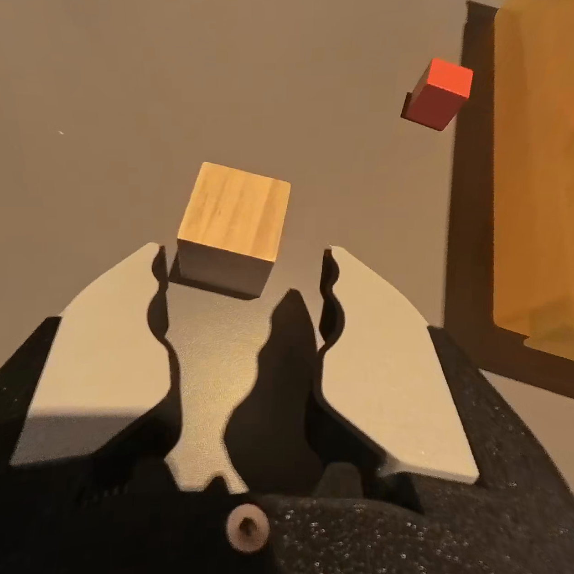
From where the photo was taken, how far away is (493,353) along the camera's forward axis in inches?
7.47

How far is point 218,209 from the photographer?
0.466 ft

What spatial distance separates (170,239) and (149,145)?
0.200ft

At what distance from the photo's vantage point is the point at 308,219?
0.20m

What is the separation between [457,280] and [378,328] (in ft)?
0.42

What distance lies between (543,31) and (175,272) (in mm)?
244

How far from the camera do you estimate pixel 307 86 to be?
0.767 feet

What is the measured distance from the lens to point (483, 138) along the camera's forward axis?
0.808 ft

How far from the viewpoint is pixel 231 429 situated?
5.92 inches

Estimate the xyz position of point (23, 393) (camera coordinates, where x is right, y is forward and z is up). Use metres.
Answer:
(-0.051, 0.065, -0.020)

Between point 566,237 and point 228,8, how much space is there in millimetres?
250

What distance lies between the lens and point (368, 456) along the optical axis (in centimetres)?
6.8

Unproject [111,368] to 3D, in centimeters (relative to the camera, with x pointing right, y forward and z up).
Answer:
(-3.7, 7.2, -1.7)

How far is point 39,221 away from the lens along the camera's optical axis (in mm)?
163

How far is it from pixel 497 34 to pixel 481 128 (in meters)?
0.10

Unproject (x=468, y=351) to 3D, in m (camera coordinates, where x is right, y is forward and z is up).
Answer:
(0.083, 0.187, -0.029)

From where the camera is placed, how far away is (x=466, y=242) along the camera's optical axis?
211 mm
